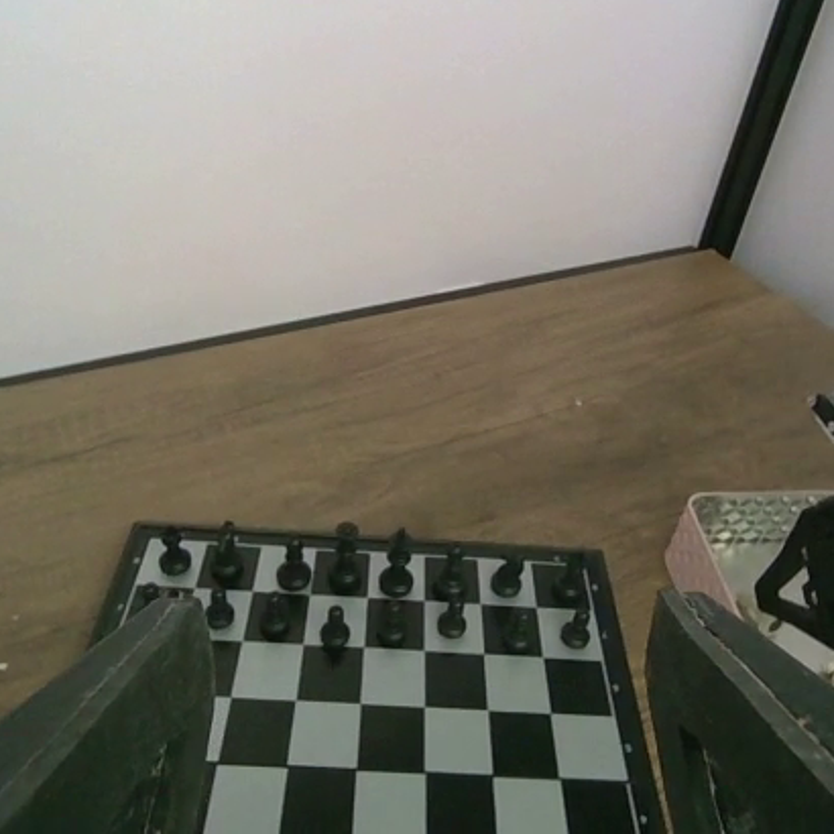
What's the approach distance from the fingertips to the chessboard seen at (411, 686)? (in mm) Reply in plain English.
About 220 mm, forward only.

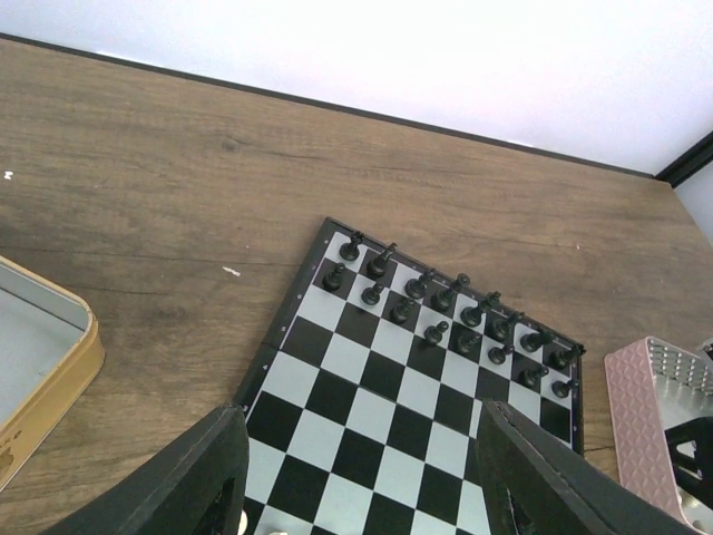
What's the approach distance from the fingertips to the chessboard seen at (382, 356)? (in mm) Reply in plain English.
About 212 mm, forward only.

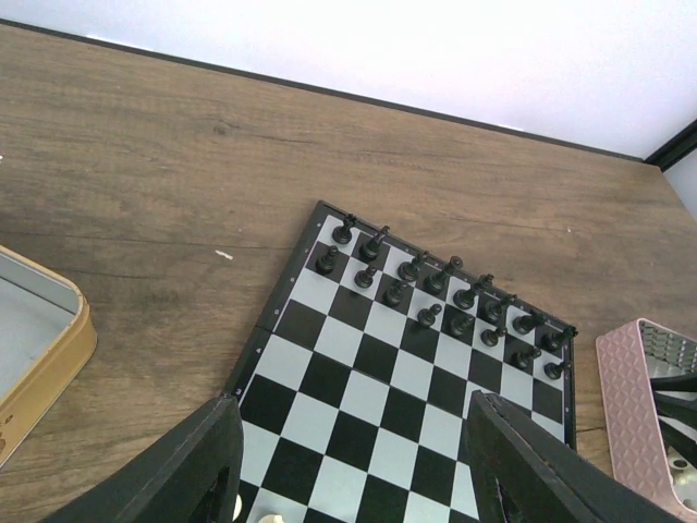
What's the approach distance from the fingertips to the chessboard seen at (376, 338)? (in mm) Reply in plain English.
About 210 mm, forward only.

